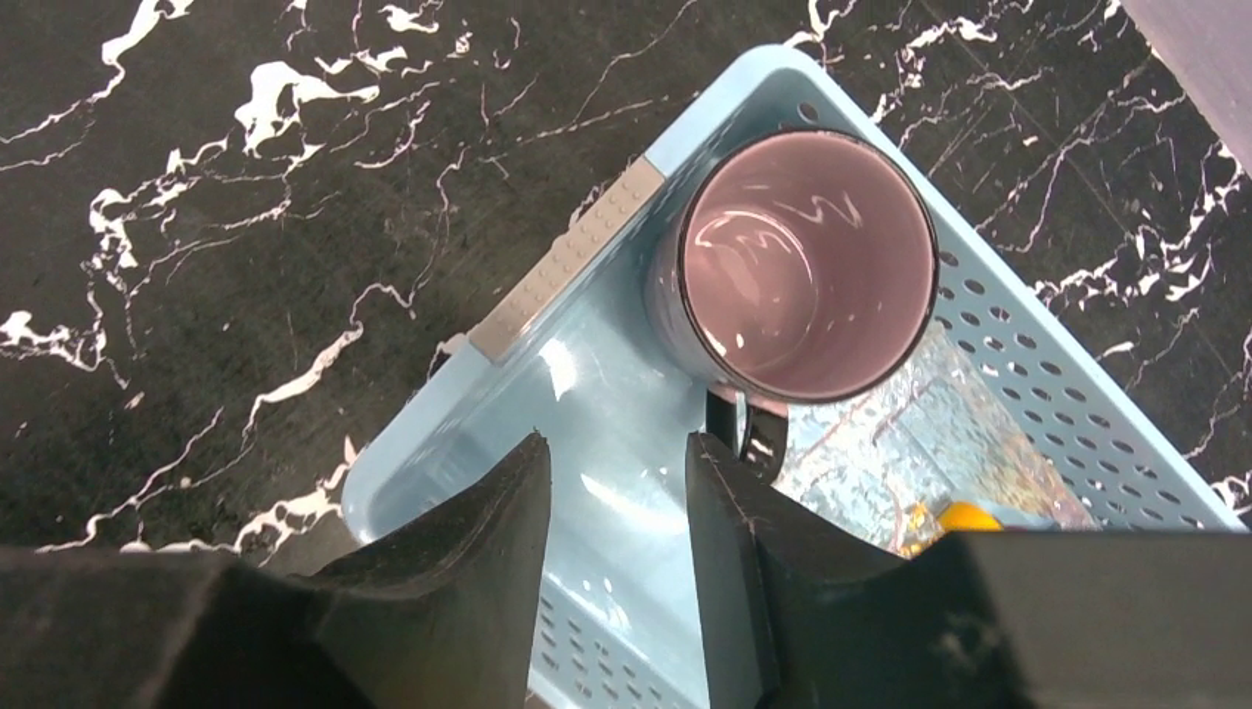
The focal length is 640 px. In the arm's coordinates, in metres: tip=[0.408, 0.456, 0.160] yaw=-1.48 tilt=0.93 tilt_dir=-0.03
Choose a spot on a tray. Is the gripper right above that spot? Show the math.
Tray: at (563, 370)
Going straight down, the gripper lands at: (571, 418)
Error right in the image ≈ -0.004 m
Error up in the image ≈ 0.020 m
Image right, in the arm's axes = (cos(yaw), sin(yaw)) = (cos(-1.48), sin(-1.48)) = (0.091, -0.996)
Image up, in the arm's axes = (-sin(yaw), cos(yaw)) = (0.996, 0.091)
Move = error right × image right + error up × image up = -0.004 × (0.091, -0.996) + 0.020 × (0.996, 0.091) = (0.020, 0.006) m
New position = tip + move = (0.408, 0.456) + (0.020, 0.006) = (0.428, 0.462) m
Distance to move = √(0.020² + 0.006²) = 0.021 m
Lined up (within 0.02 m)? 0.021 ≥ 0.02, so no
